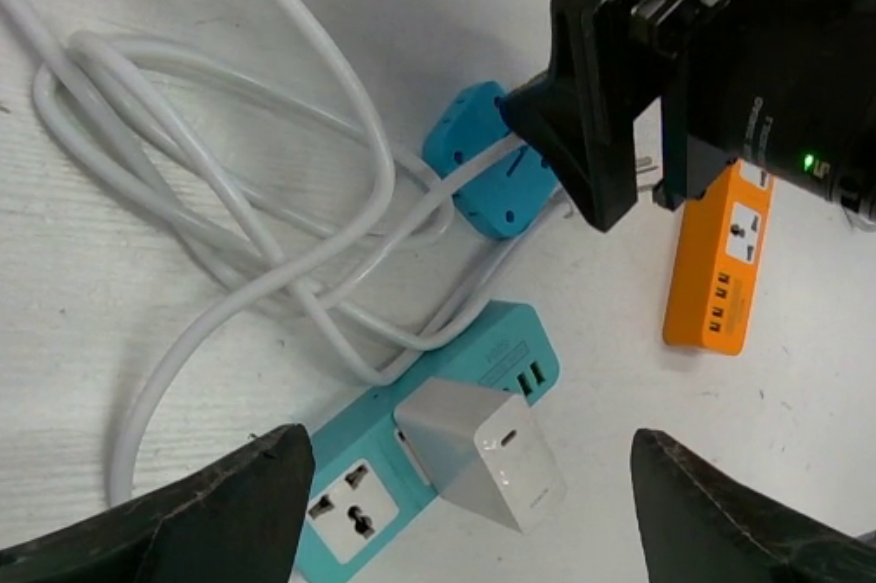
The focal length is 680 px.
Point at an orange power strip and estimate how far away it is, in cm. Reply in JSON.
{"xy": [724, 226], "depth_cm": 42.4}
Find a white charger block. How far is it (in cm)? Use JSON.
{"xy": [477, 439], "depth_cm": 25.0}
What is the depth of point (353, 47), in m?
0.29
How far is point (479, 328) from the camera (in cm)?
32.1
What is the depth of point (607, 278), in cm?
40.8
